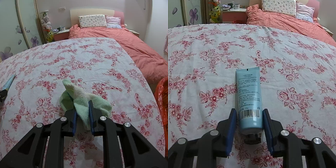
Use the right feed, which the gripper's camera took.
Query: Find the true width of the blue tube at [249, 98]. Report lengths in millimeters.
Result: 27
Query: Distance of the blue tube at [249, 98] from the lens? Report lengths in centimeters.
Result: 12.3
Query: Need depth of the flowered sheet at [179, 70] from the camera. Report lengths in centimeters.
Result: 16.6
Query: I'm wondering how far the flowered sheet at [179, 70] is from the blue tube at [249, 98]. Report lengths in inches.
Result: 5.5
